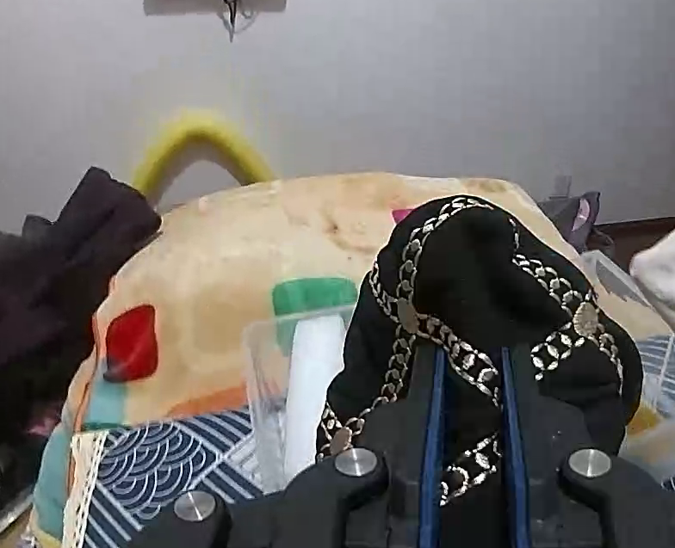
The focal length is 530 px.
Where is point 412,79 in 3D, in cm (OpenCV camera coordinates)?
(21.4, -59.3, 153.2)

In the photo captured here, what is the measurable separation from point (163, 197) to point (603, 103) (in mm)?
1557

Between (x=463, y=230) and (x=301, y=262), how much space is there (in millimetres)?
538

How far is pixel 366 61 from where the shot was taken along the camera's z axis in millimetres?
1479

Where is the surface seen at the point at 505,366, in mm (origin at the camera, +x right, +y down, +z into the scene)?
(35, 20, 109)

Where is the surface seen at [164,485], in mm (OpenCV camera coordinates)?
(-114, 131, 302)

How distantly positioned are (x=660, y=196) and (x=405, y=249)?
2.31 meters

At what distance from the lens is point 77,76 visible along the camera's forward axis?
1333 millimetres

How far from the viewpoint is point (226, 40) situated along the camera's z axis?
54.15 inches

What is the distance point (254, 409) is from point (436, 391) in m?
0.18

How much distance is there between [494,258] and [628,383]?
5.3 centimetres

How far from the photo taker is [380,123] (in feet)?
5.20

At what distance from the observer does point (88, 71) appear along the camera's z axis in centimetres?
133.3

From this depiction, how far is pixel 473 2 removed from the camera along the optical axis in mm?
1434

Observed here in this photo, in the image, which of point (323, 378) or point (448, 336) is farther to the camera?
point (323, 378)

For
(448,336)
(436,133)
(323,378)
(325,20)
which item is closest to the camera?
(448,336)

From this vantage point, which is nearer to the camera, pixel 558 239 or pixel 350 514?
pixel 350 514

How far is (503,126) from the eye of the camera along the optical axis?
1667 millimetres

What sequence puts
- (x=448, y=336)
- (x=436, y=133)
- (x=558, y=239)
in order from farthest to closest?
1. (x=436, y=133)
2. (x=558, y=239)
3. (x=448, y=336)

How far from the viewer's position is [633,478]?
0.07 metres

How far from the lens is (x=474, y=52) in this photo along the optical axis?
4.986 ft

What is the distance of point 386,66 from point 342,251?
982mm
